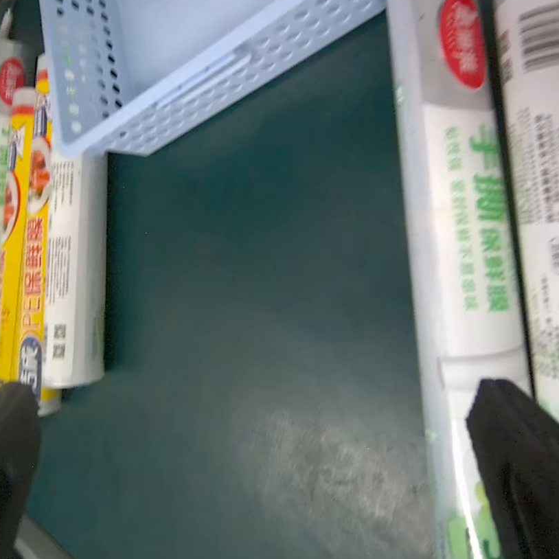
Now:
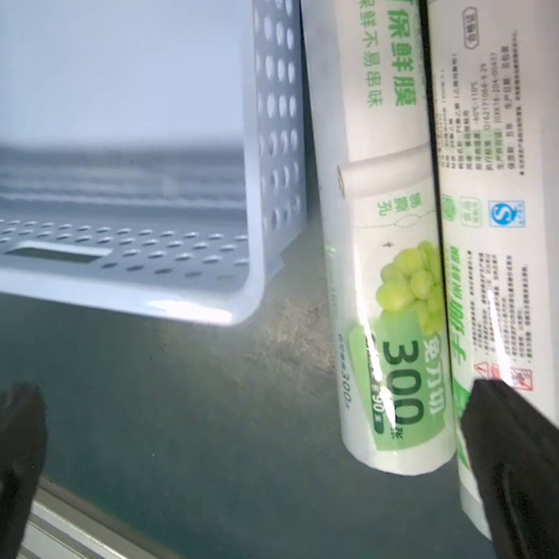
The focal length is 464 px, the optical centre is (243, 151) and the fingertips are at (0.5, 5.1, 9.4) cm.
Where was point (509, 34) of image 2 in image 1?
out of view
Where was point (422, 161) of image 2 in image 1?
[517, 364]
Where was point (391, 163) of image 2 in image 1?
[487, 363]
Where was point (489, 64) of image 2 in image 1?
out of view
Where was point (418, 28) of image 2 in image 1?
[509, 243]
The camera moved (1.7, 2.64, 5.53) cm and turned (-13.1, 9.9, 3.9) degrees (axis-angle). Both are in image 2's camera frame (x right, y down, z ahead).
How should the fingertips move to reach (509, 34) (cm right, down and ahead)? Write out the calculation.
Match in image 1: out of view, so can't triangulate
Depth ≈ 15.9 cm
Right of the camera ≈ 9.1 cm
Down from the camera ≈ -3.7 cm
Offset = (right, down, depth) - fingertips = (9.1, -3.7, 15.9) - (0.5, 5.1, 9.4) = (8.6, -8.8, 6.5) cm
Between the fingers? no
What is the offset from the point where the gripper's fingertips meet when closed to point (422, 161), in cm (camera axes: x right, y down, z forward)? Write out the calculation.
Match in image 1: (517, 364)
Lens distortion: small, but non-square pixels can throw off triangulation
Depth ≈ 18.7 cm
Right of the camera = (x - centre x) * depth / focal length = (422 - 243) * 18.7 / 464 = 7.2 cm
Down from the camera = (y - centre y) * depth / focal length = (161 - 151) * 18.7 / 464 = 0.4 cm
Offset = (right, down, depth) - fingertips = (7.2, 0.4, 18.7) - (0.5, 5.1, 9.4) = (6.7, -4.7, 9.3) cm
Between the fingers? no
